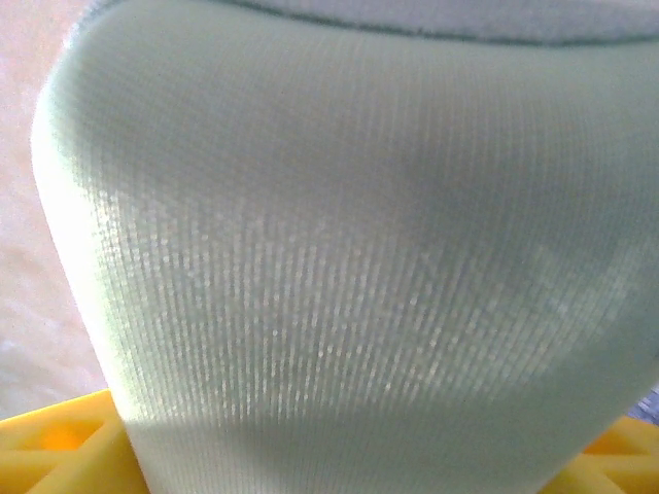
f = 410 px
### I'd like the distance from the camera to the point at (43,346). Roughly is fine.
14 cm.

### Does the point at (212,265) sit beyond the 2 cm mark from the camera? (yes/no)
Yes.

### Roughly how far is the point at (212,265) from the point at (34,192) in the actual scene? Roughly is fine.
9 cm

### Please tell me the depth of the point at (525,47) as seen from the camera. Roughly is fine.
Looks like 5 cm.

